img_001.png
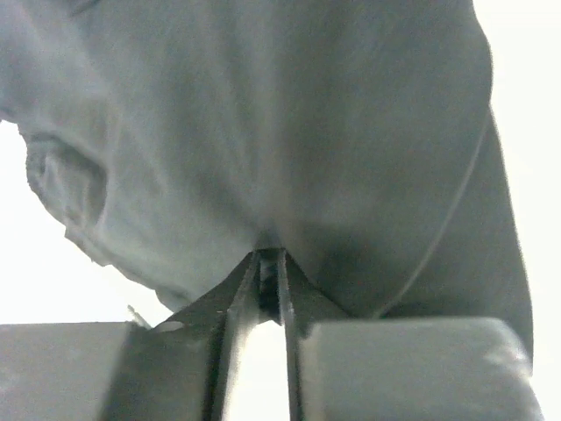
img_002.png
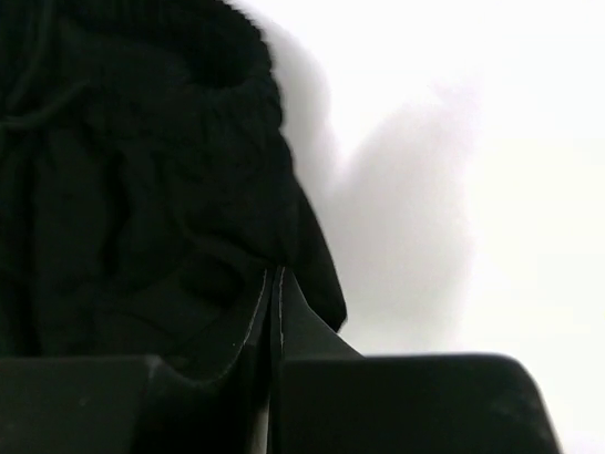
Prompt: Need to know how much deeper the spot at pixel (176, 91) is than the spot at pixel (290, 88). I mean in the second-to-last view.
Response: approximately 4.0 centimeters

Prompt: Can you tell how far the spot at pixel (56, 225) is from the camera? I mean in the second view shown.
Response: approximately 20.9 centimeters

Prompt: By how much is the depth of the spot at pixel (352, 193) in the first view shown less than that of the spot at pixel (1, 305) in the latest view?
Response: 10.9 centimeters

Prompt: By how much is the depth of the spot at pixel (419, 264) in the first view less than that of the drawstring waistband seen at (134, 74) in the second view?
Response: 7.3 centimeters

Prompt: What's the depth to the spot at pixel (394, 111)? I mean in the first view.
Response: approximately 9.9 centimeters

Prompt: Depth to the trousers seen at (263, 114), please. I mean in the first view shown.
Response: approximately 13.1 centimeters

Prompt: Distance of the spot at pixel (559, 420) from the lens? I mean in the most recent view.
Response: approximately 22.5 centimeters

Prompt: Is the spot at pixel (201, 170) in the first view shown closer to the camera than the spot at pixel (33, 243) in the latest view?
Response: yes

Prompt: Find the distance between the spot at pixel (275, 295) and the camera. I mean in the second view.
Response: approximately 11.6 centimeters

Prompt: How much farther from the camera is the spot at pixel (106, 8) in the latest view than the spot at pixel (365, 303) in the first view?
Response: 5.4 centimeters

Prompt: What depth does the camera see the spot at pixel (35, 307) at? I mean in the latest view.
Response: approximately 22.2 centimeters

